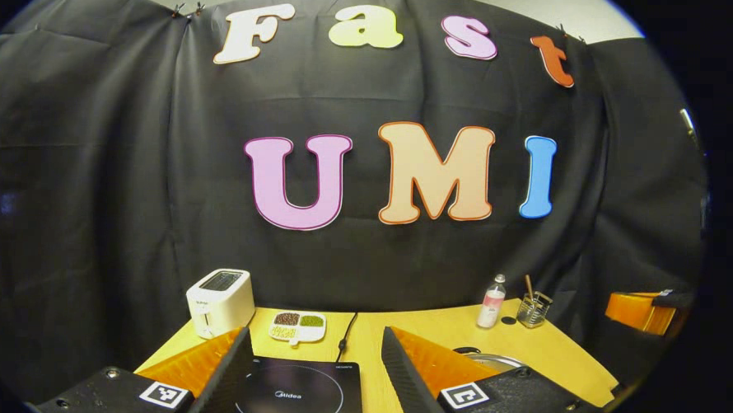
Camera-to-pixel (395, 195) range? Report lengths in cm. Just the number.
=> 69.7
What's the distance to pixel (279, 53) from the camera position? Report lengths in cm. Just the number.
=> 60.9
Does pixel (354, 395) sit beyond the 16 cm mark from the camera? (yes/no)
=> yes
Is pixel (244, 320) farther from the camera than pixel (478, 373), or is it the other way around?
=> pixel (244, 320)
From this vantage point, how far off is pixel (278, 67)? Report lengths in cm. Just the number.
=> 61.6
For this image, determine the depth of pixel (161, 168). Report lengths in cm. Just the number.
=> 61.0
